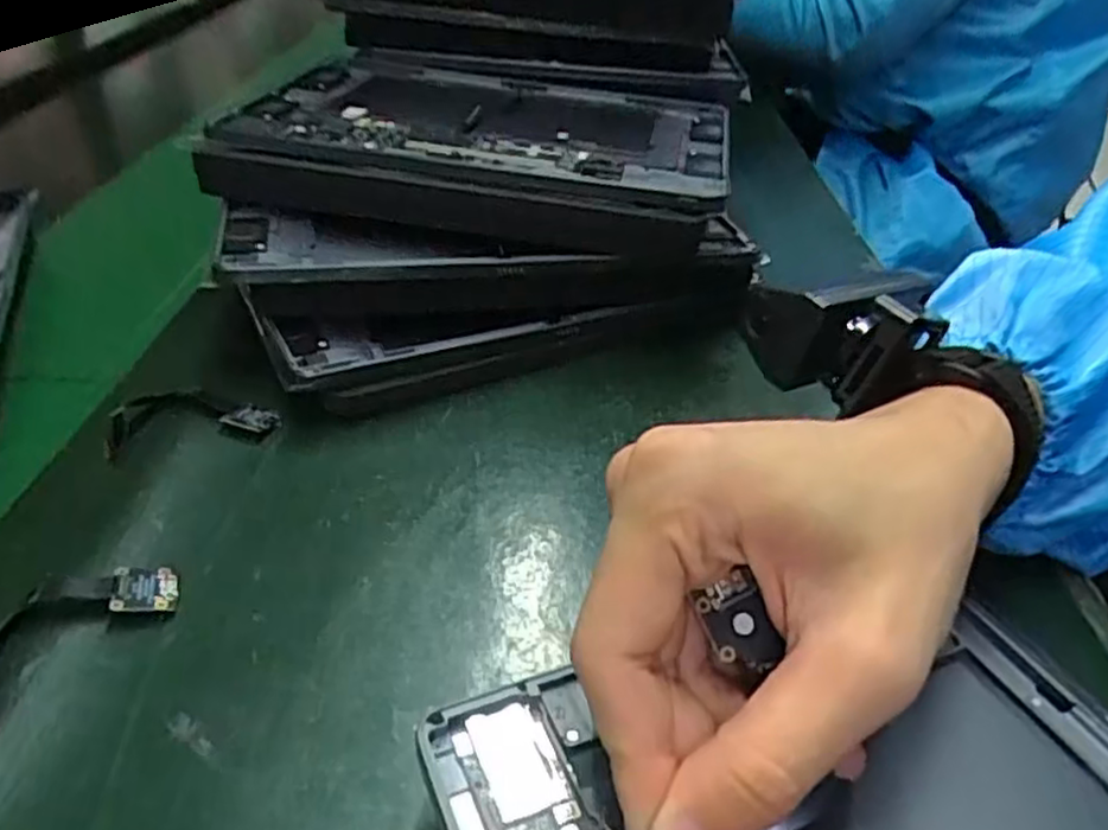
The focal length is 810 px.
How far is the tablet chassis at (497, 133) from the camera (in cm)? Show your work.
Edge pixels: (222, 116), (729, 176)
Actual span ~ 29.1 cm
Span in pixels = sqrt((729 - 222)**2 + (176 - 116)**2) = 511 px
Depth = focal length * actual span / span in pixels = 810 * 29.1 / 511 = 46.1 cm
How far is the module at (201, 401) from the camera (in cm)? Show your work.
Edge pixels: (106, 438), (281, 416)
Actual span ~ 7.2 cm
Span in pixels = sqrt((281 - 106)**2 + (438 - 416)**2) = 176 px
Depth = focal length * actual span / span in pixels = 810 * 7.2 / 176 = 33.1 cm
